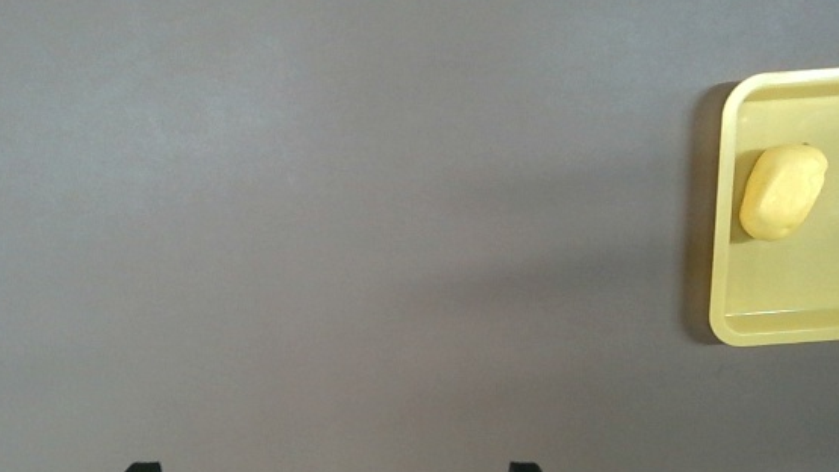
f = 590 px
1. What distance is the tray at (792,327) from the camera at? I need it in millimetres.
578 millimetres.
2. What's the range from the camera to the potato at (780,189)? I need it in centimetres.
52.5 centimetres.
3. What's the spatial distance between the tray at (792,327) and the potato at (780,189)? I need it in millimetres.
148 millimetres.
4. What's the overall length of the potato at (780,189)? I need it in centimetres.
9.0 centimetres.
